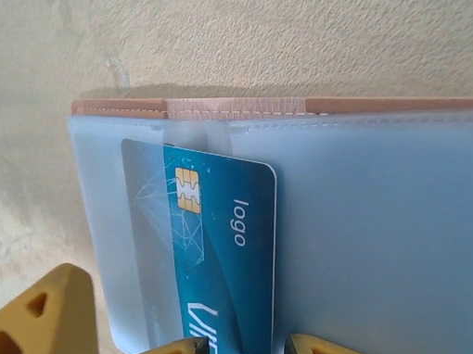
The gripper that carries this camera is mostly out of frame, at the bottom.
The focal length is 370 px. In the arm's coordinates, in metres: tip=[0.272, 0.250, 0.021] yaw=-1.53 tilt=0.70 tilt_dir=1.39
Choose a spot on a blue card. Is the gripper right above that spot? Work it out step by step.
Blue card: pixel (226, 278)
Going straight down, the gripper lands at: (252, 349)
Gap right in the picture ~ -0.008 m
Gap up in the picture ~ 0.018 m
Picture right, in the arm's axes = (cos(yaw), sin(yaw)) = (cos(-1.53), sin(-1.53)) = (0.041, -0.999)
Picture up, in the arm's axes = (-sin(yaw), cos(yaw)) = (0.999, 0.041)
Move = gap right * picture right + gap up * picture up = -0.008 * (0.041, -0.999) + 0.018 * (0.999, 0.041) = (0.018, 0.009) m
Target = tip + move = (0.272, 0.250) + (0.018, 0.009) = (0.290, 0.259) m
Distance to move = sqrt(0.018**2 + 0.009**2) = 0.02012 m
Lined up (within 0.02 m)? 0.02012 >= 0.02, so no
